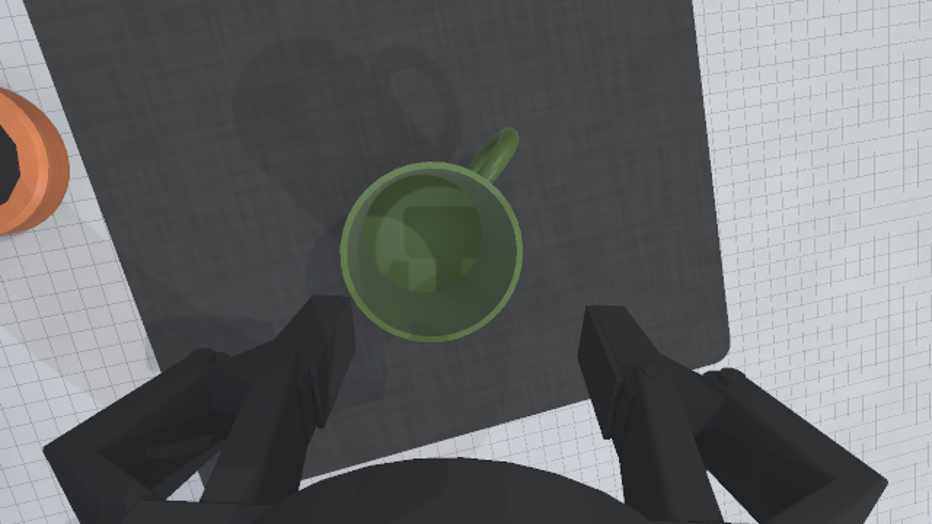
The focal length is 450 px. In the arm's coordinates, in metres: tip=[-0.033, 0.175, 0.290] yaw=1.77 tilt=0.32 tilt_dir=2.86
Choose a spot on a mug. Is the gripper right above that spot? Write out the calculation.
Mug: pixel (434, 246)
Going straight down, the gripper lands at: (426, 242)
Error right in the picture ≈ 0.005 m
Error up in the picture ≈ -0.003 m
Picture right, in the arm's axes = (cos(yaw), sin(yaw)) = (cos(1.77), sin(1.77)) = (-0.198, 0.980)
Picture up, in the arm's axes = (-sin(yaw), cos(yaw)) = (-0.980, -0.198)
Move = error right * picture right + error up * picture up = 0.005 * (-0.198, 0.980) + (-0.003) * (-0.980, -0.198) = (0.002, 0.005) m
Target = tip + move = (-0.033, 0.175) + (0.002, 0.005) = (-0.031, 0.180) m
Distance to move = sqrt(0.002^2 + 0.005^2) = 0.005 m
Lined up (within 0.02 m)? 0.005 < 0.02, so yes
